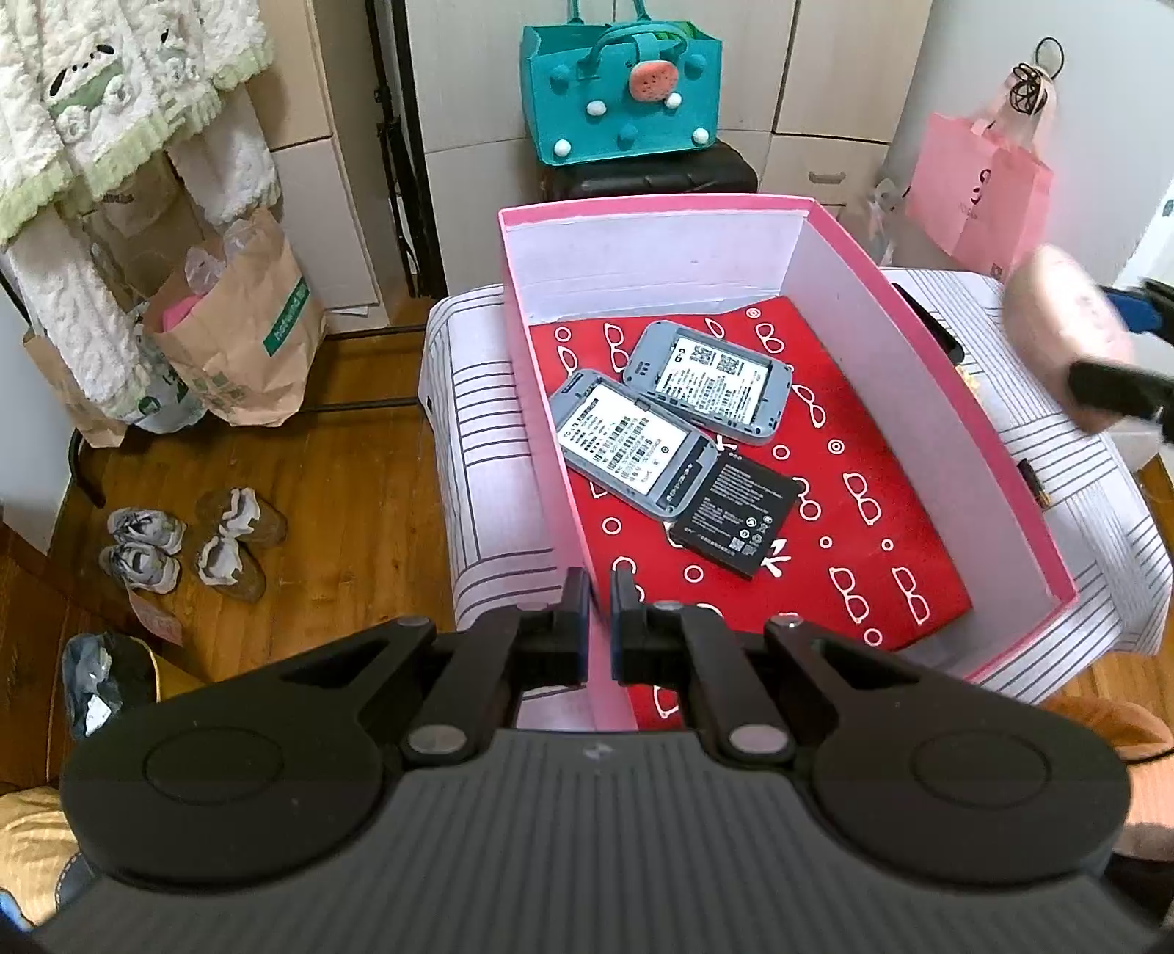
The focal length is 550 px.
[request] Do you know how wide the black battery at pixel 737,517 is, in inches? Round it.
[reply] About 2 in.
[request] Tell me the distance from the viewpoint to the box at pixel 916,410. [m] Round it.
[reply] About 0.26 m.
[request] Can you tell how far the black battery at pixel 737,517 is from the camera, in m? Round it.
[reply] About 0.28 m.
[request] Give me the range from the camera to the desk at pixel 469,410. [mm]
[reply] About 333 mm.
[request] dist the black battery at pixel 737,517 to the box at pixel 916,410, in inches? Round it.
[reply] About 5 in.
